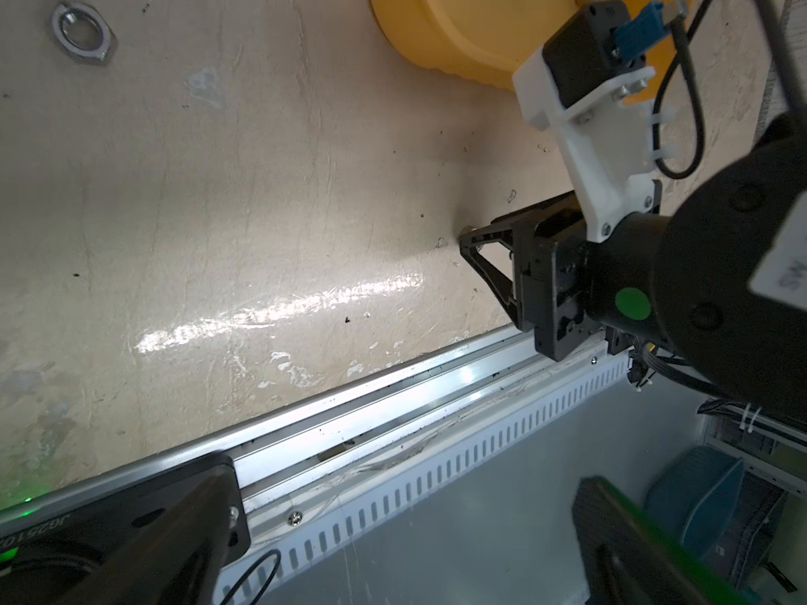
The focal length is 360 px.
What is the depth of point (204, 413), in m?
0.21
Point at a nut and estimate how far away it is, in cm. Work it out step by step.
Position in the image: (81, 30)
Edges: (64, 49), (101, 17)
Size in pixels = √((101 − 64)² + (49 − 17)²) = 49 px
True size ≈ 1.9 cm
Distance from the camera = focal length × true size / size in pixels = 360 × 1.9 / 49 = 14.0 cm
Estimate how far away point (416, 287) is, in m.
0.27
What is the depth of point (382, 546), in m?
0.30
